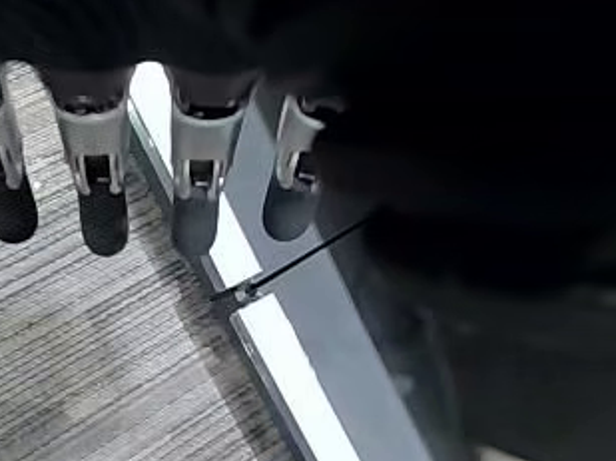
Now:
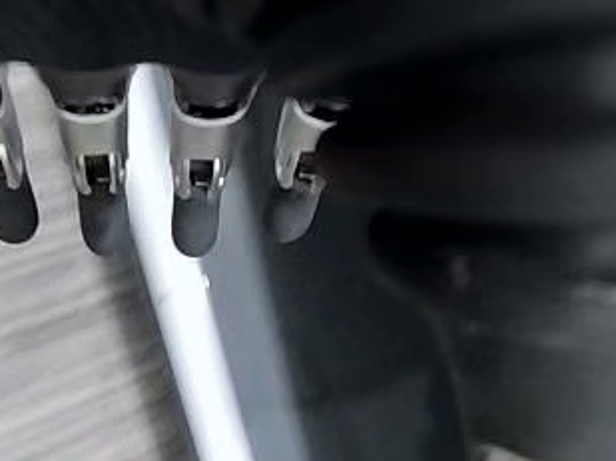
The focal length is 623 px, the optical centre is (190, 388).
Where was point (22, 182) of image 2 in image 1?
on the gripper
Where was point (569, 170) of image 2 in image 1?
on the gripper
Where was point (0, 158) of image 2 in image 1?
on the gripper
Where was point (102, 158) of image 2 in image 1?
on the gripper
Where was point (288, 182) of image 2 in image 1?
on the gripper
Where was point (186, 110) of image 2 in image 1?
on the gripper
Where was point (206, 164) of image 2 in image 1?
on the gripper
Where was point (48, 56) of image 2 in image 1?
on the gripper
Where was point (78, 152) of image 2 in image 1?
on the gripper
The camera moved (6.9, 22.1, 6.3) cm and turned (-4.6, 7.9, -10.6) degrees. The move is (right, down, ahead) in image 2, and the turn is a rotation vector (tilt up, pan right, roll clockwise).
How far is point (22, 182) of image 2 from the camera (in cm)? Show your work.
Same point in image 1: it moves with the camera, so can't triangulate
Estimated depth ≈ 16.6 cm
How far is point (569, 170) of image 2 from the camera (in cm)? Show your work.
Same point in image 1: it moves with the camera, so can't triangulate
Estimated depth ≈ 5.2 cm
